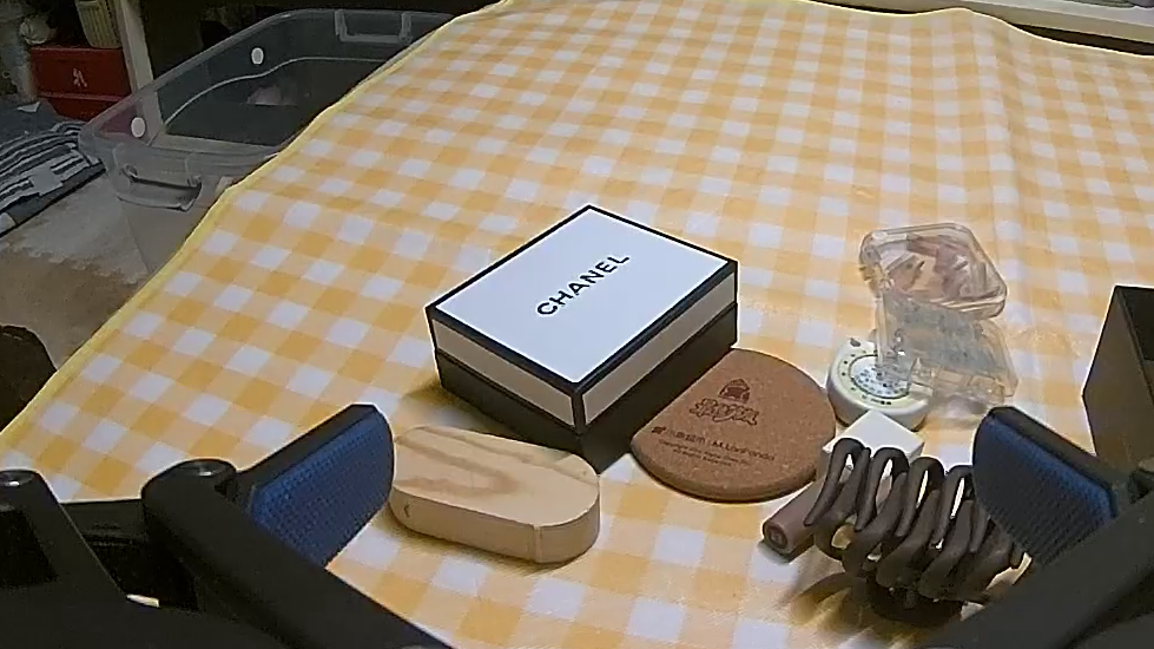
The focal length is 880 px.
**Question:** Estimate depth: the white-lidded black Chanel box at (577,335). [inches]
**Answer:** 14.7 inches

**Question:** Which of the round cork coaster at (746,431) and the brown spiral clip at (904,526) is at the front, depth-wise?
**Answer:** The brown spiral clip

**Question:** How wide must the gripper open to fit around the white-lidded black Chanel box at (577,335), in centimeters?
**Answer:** 12.4 centimeters

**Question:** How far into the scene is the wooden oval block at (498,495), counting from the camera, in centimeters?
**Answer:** 33.1 centimeters

